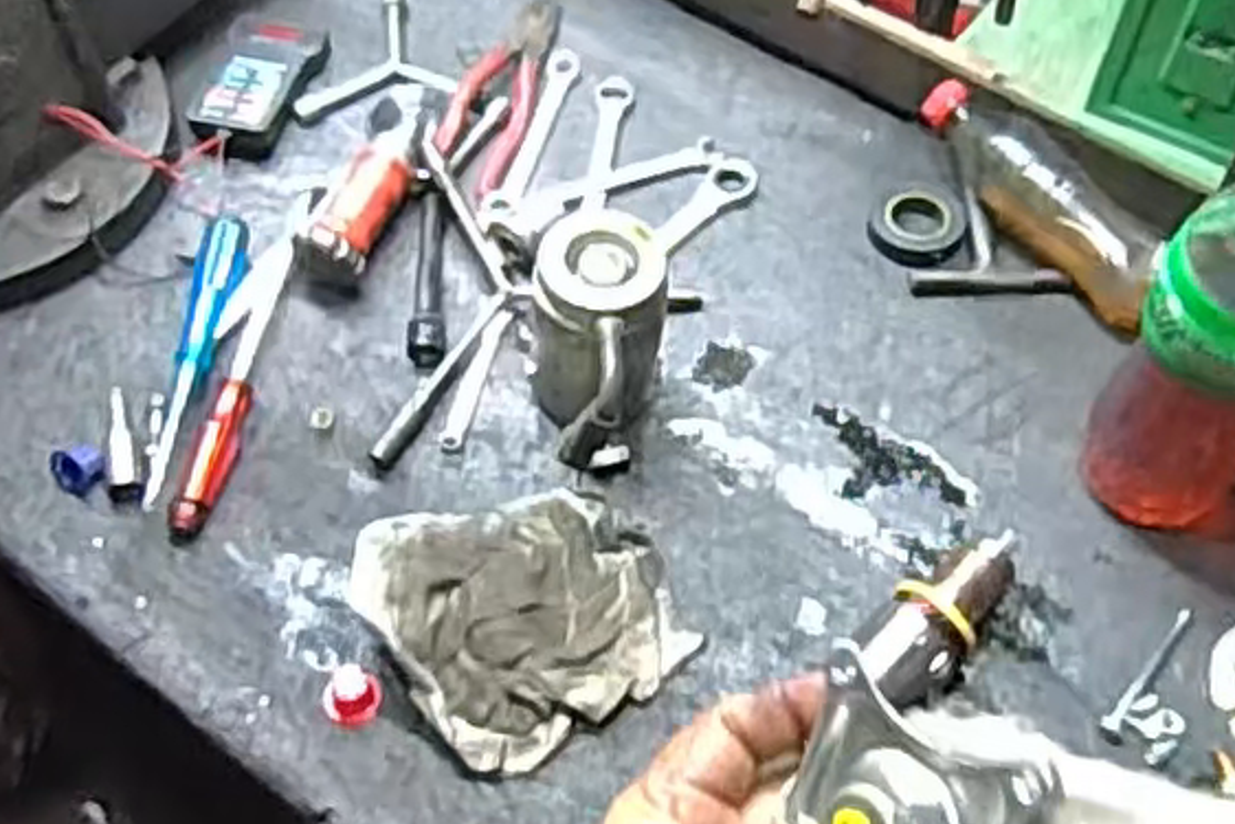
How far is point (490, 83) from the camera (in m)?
0.959
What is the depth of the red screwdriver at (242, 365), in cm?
85.2
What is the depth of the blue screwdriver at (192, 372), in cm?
84.2
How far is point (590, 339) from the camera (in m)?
0.743
